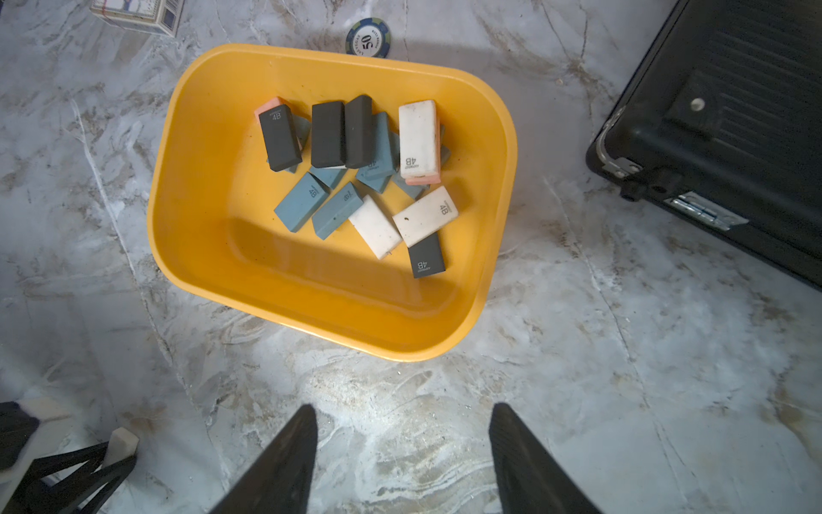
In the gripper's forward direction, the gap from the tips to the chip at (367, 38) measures 235 mm.
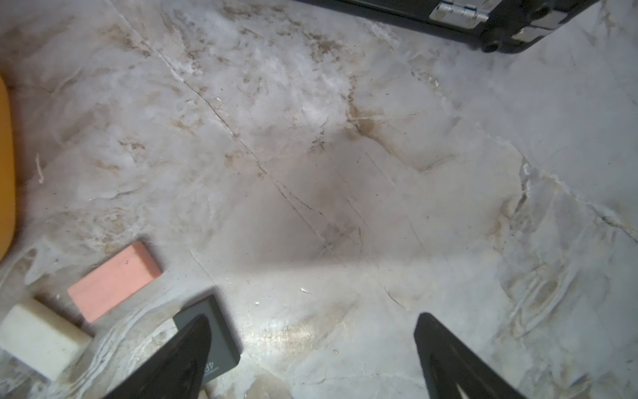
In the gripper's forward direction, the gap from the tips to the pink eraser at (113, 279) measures 38 mm.
